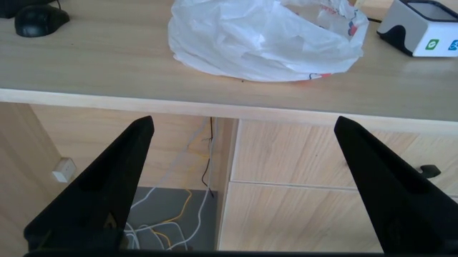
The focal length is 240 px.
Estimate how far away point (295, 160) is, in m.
0.34
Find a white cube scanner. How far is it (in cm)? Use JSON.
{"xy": [418, 26], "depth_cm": 38.6}
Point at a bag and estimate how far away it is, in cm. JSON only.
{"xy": [258, 40], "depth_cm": 23.0}
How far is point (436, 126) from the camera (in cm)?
28.6
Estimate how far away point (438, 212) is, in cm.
7.2
